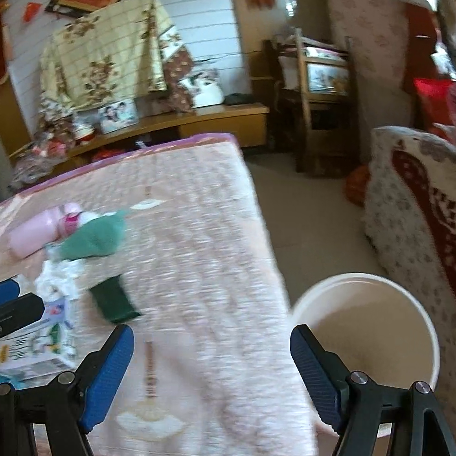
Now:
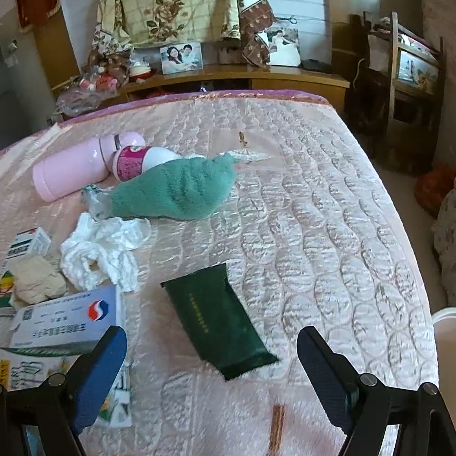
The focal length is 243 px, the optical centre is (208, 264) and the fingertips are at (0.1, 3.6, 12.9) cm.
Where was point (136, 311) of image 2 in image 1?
[79, 309]
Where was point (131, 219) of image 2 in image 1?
[74, 260]
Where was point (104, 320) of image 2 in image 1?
[60, 314]
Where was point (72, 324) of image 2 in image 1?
[43, 320]
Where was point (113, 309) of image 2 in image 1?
[64, 308]
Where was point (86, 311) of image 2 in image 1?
[50, 312]
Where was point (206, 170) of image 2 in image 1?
[108, 223]
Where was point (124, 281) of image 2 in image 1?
[71, 294]
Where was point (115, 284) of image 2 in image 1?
[65, 296]
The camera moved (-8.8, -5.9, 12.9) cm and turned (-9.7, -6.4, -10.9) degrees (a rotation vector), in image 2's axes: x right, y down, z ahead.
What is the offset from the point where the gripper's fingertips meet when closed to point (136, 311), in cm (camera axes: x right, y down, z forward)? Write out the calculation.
Match in image 1: (79, 309)
Lens distortion: large, but it mostly cancels out here
Corrected for the turn = (79, 309) rotated by (9.7, 6.4, 10.9) degrees = (111, 245)
Shift in y = 245 - 311 = -66 px
Pixels from centre = 245 - 264 = -19 px
Depth = (focal length · move down - pixels from centre · move ahead) / shift = (243 · (-5.9) - (-19) · 12.9) / (-66) = (-1433.7 - (-245.1)) / (-66) = -1188.6 / (-66) = 18.0 cm
Right of the camera ≈ -5.5 cm
Down from the camera ≈ 3.5 cm
Offset = (right, down, depth) - fingertips = (-5.5, 3.5, 18.0) - (0.1, 3.6, 12.9) = (-5.6, -0.1, 5.1) cm
Is that point where the fingertips would close? no
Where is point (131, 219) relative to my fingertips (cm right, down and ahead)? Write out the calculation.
Match in image 1: (74, 260)
Lens distortion: too large to triangulate
Estimated depth ≈ 23.9 cm
Right of the camera ≈ -7.9 cm
Down from the camera ≈ -4.7 cm
Offset = (right, down, depth) - fingertips = (-7.9, -4.7, 23.9) - (0.1, 3.6, 12.9) = (-8.0, -8.3, 11.0) cm
Is that point where the fingertips would close? no
